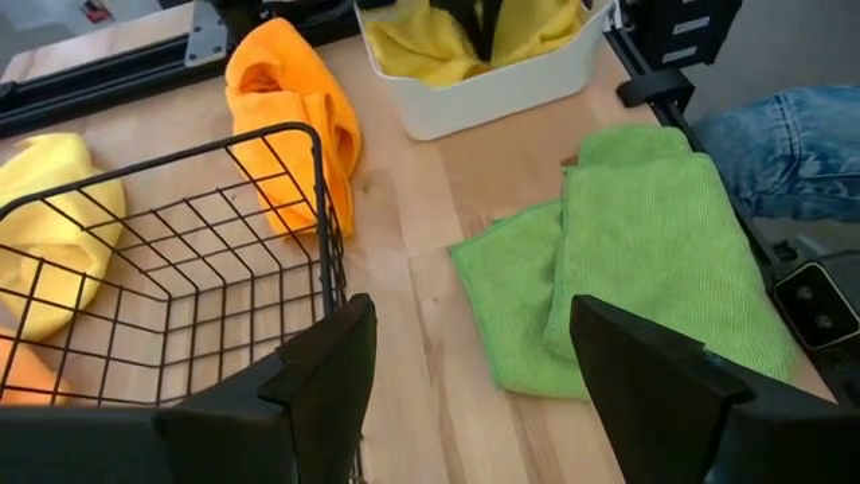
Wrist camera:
Input: How far to the left or right of where the gripper is pointing is the white bin located at [497, 81] (inches)? Number only. Positive means right.
Output: +1.6
Input: Robot, how far forward along the gripper's axis is the white bin located at [497, 81] from your fingertips (inches)? Number only.
Output: 11.4
Input: How much up-down offset separates the white bin located at [497, 81] from the TCP's approach line in the tool frame (inches)? Number only. Use signs: + is up.
Output: +2.4
